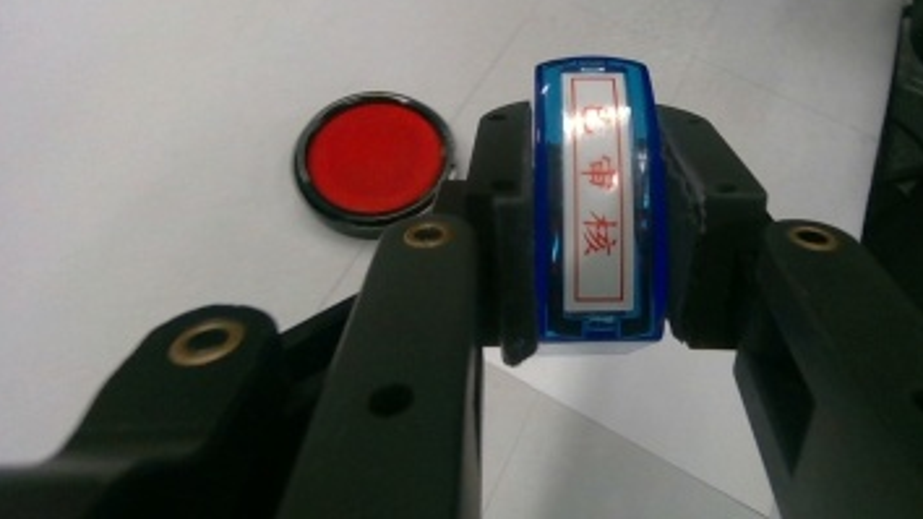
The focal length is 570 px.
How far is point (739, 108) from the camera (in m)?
0.296
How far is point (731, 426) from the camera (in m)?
0.216
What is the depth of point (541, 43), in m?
0.301
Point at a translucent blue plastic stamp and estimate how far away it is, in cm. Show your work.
Pixel: (600, 267)
Opposite edges: (600, 58), (600, 340)
Apparent span = 340 - 58 = 282 px
Real span ≈ 5.3 cm
Depth = focal length * real span / apparent span = 570 * 5.3 / 282 = 10.7 cm
